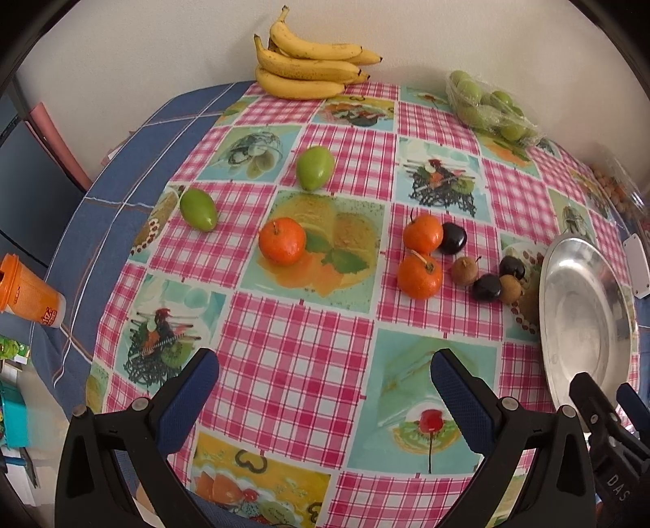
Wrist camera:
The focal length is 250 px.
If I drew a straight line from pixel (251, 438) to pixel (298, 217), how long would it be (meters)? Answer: 0.204 m
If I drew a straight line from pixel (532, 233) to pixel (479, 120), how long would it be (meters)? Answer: 0.198 m
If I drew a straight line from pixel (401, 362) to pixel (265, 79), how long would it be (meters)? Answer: 0.471 m
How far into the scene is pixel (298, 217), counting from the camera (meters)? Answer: 0.241 m
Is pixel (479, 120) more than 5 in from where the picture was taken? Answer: Yes
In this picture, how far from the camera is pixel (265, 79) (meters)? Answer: 0.327 m
